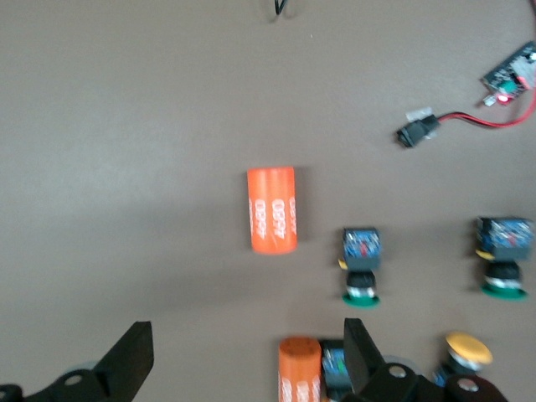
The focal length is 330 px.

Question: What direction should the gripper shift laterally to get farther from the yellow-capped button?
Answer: left

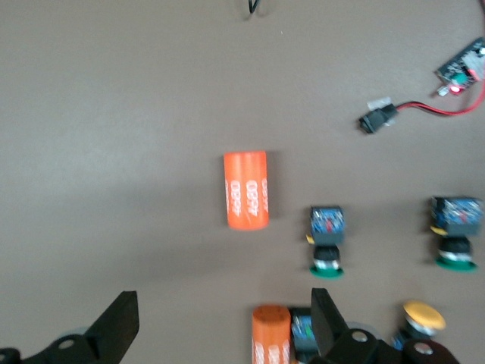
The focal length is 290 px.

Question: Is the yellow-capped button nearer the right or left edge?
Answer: right

